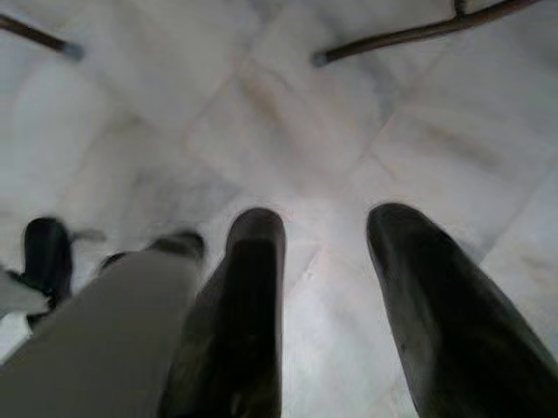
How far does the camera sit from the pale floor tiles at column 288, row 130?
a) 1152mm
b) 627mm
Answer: b)
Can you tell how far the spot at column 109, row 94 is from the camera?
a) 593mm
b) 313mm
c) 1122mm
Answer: a)
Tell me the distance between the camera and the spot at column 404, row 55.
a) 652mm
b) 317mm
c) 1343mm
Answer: a)
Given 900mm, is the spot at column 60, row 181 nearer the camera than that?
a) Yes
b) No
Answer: a)
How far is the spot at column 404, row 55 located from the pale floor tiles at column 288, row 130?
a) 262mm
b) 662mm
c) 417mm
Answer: a)
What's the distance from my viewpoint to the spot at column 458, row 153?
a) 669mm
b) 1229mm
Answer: a)
